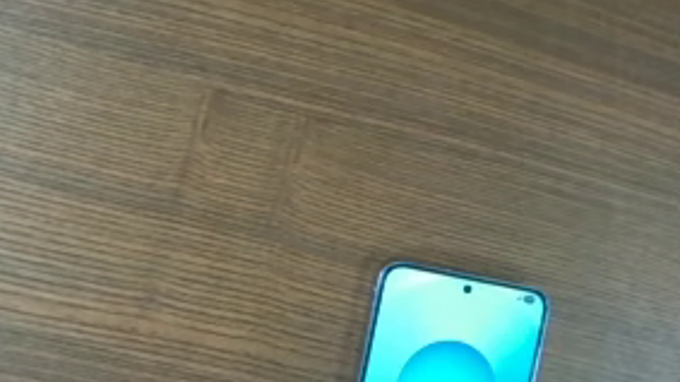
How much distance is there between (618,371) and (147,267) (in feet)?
0.652

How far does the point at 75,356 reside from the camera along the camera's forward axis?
10.85 inches

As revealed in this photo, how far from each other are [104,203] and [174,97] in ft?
0.152

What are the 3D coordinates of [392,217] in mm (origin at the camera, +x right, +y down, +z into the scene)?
(20, 11, 306)

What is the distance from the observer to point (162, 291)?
0.930ft

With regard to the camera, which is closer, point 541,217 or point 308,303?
point 308,303

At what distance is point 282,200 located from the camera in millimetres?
295

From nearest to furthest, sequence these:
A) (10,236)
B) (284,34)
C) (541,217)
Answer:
(10,236)
(284,34)
(541,217)

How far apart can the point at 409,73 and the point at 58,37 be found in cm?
13.2

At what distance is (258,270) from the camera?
292 millimetres

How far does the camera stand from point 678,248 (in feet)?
1.105

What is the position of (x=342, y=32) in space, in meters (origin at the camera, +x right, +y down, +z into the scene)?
(0.000, -0.060, 0.301)

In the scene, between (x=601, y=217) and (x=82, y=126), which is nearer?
(x=82, y=126)

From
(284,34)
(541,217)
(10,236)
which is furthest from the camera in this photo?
(541,217)

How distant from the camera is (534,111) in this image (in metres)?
0.320

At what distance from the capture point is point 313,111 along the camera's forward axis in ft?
0.976

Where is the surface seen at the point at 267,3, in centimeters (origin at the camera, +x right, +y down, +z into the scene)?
(-2.7, -7.0, 29.3)

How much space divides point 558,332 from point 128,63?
0.659 ft

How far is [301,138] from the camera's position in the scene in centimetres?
29.7

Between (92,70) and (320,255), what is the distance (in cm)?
10.8

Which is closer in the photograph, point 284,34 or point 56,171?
point 56,171

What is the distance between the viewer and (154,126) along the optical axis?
0.283 meters
